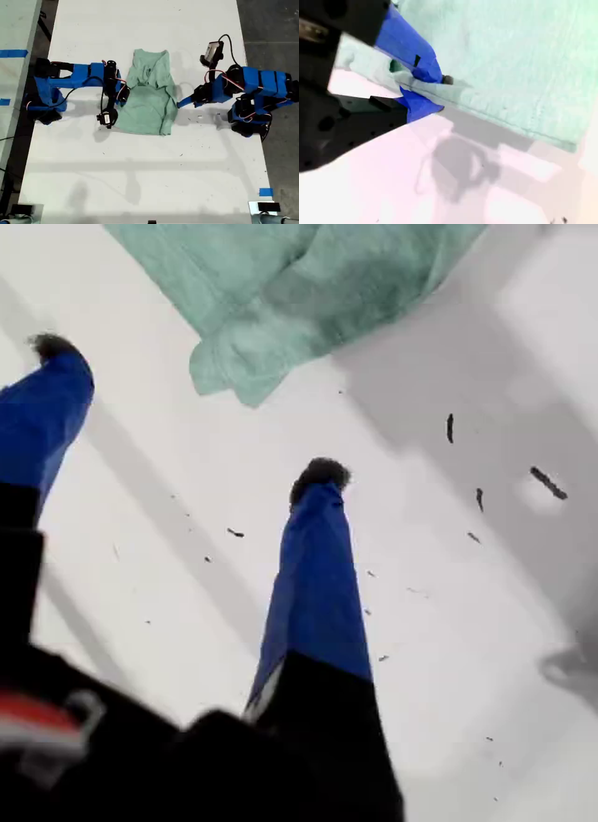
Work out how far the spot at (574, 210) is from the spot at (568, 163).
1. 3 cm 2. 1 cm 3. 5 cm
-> 1.
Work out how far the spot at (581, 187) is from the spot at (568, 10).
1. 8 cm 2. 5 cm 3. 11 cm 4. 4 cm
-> 3.
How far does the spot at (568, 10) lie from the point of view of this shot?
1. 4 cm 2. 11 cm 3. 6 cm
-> 2.
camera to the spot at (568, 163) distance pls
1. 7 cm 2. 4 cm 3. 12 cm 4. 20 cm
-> 3.
